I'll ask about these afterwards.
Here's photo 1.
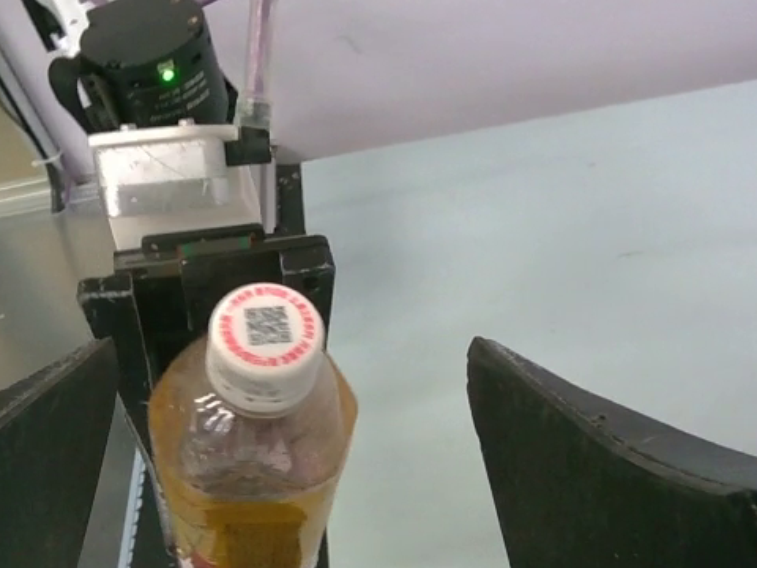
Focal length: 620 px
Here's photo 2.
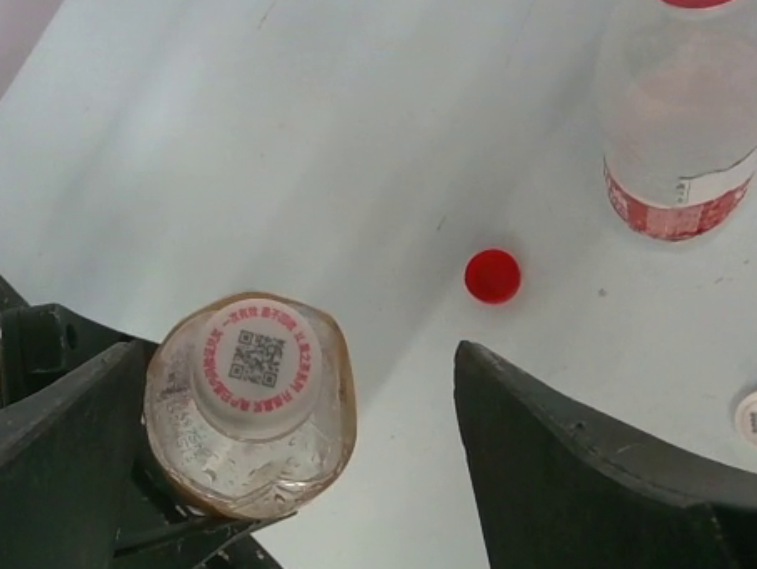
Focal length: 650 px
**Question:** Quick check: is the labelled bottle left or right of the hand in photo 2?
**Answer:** Right

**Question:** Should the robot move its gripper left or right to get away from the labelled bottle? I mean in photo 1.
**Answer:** Right

